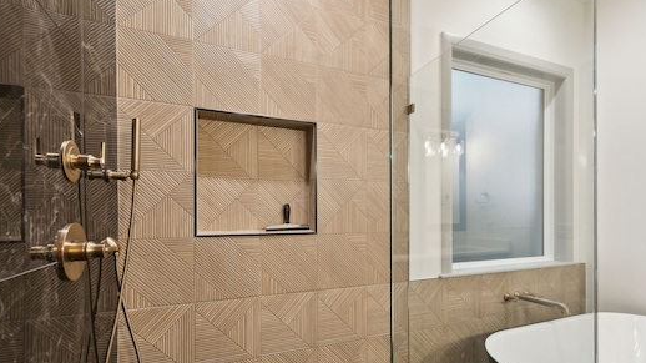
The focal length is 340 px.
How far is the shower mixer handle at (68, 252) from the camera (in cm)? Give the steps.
Edges: (28, 254), (119, 246)
Actual span ≈ 19.3 cm
Span in pixels = √((119 - 28)² + (254 - 246)²) = 91 px
Distance = focal length · actual span / span in pixels = 340 · 19.3 / 91 = 72.1 cm
